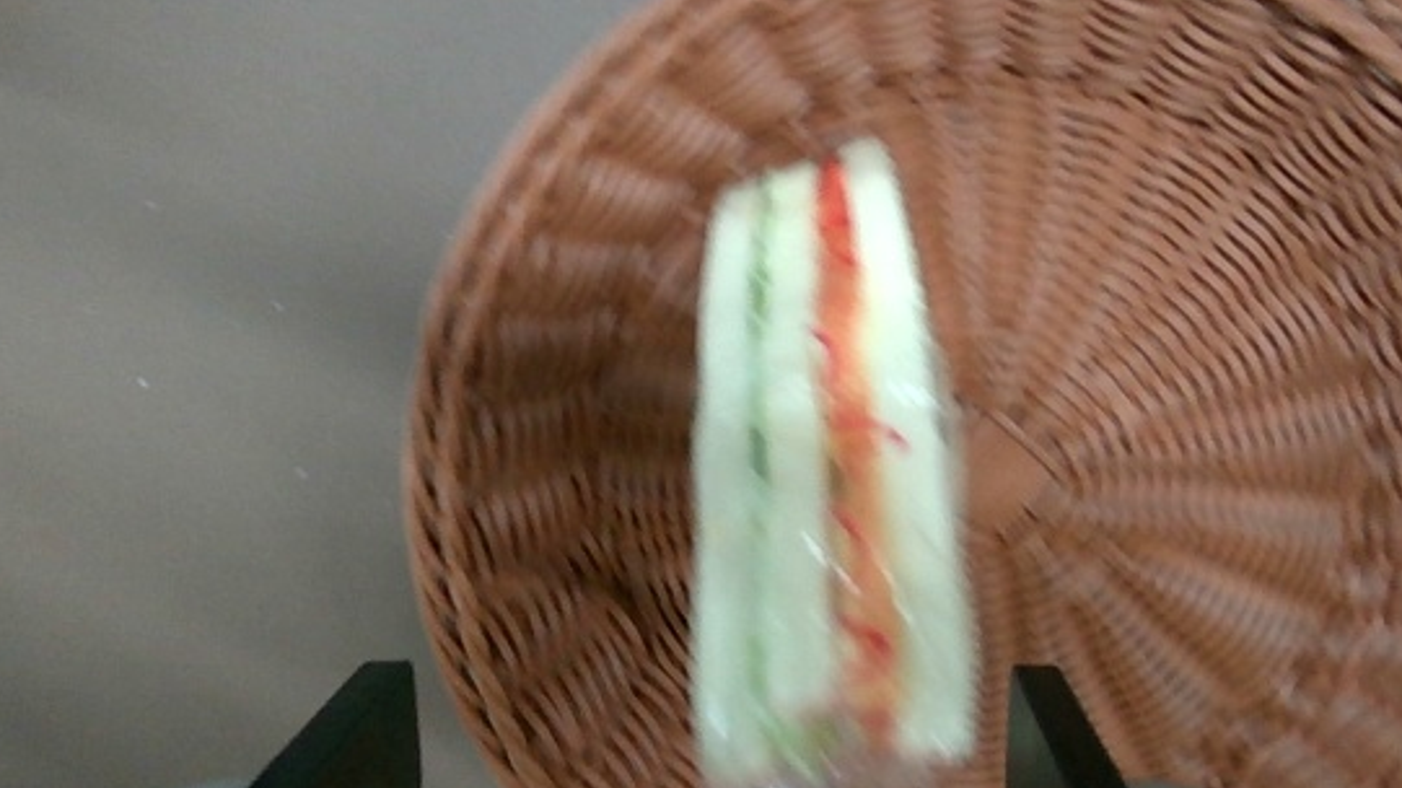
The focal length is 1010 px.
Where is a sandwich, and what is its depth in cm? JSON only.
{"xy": [820, 475], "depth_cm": 19.5}
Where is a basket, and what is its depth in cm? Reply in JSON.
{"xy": [1255, 374], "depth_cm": 26.8}
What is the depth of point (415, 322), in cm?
29.5
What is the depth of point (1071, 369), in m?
0.27
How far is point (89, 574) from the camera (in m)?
0.31
